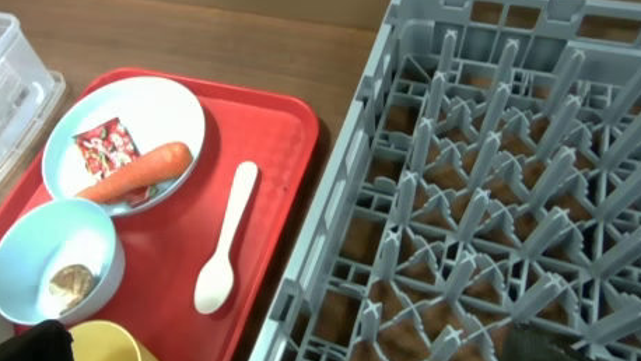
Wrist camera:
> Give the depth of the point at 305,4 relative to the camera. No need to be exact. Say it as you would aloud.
twenty-two inches
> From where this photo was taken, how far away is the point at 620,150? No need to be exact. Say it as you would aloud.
sixteen inches
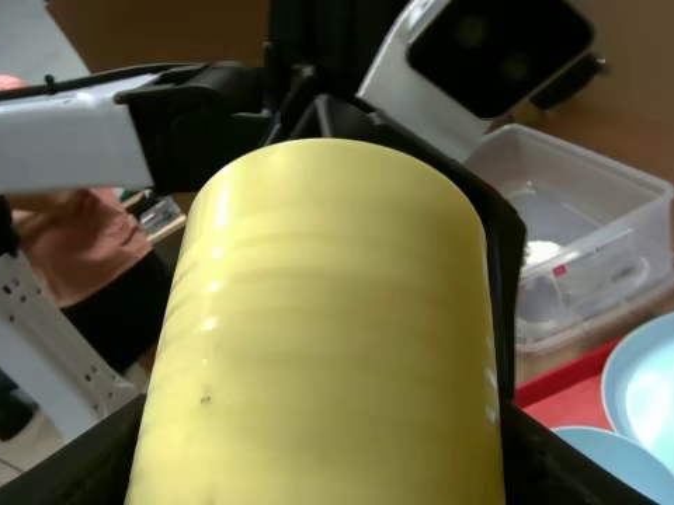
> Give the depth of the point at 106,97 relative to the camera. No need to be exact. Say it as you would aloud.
nine inches
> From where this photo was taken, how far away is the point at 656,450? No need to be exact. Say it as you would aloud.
fourteen inches
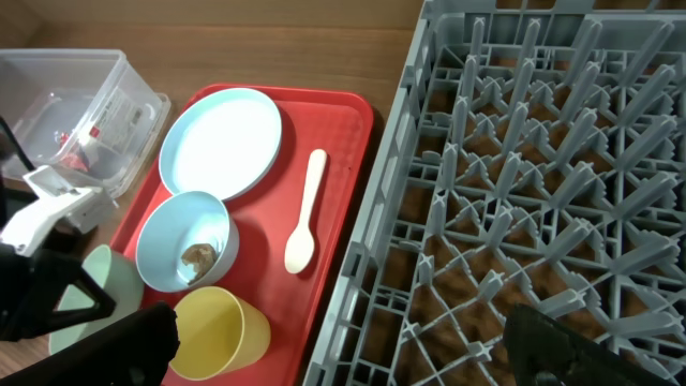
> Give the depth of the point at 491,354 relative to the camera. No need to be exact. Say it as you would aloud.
twelve inches
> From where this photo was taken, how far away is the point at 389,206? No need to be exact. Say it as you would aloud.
fourteen inches
